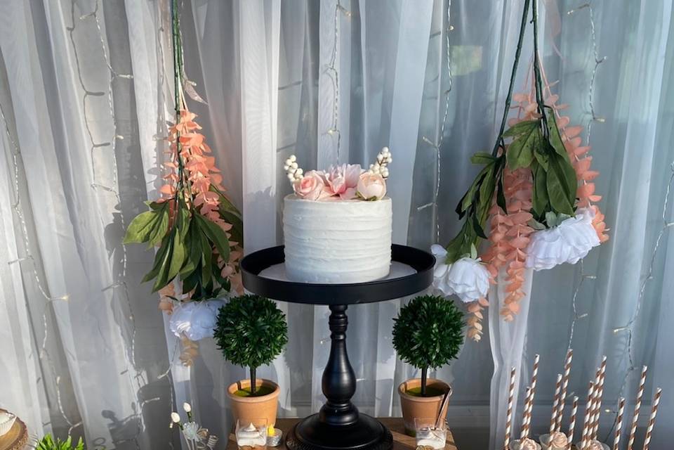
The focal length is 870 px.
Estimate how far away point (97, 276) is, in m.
1.400
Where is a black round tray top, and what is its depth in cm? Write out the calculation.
Location: (337, 290)
Opposite edges: (243, 282), (432, 278)
Size in the image = √((432 − 243)² + (282 − 278)²) = 189 px
Physical size ≈ 24.7 cm
Depth = focal length × physical size ÷ size in the image = 870 × 24.7 ÷ 189 = 113.7 cm
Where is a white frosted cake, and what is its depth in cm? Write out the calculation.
Location: (338, 223)
Opposite edges: (324, 281), (353, 164)
Size in the image = √((353 − 324)² + (281 − 164)²) = 121 px
Physical size ≈ 16.0 cm
Depth = focal length × physical size ÷ size in the image = 870 × 16.0 ÷ 121 = 115.0 cm
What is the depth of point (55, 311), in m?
1.400
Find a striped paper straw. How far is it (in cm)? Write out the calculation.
Location: (599, 399)
Opposite edges: (593, 439), (604, 355)
Size in the image = √((604 − 593)² + (439 − 355)²) = 85 px
Physical size ≈ 12.5 cm
Depth = focal length × physical size ÷ size in the image = 870 × 12.5 ÷ 85 = 127.9 cm
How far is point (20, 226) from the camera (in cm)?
139.1
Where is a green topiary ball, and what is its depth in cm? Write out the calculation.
Location: (428, 332)
Opposite edges: (408, 363), (448, 300)
Size in the image = √((448 − 408)² + (363 − 300)²) = 75 px
Physical size ≈ 10.9 cm
Depth = focal length × physical size ÷ size in the image = 870 × 10.9 ÷ 75 = 126.4 cm
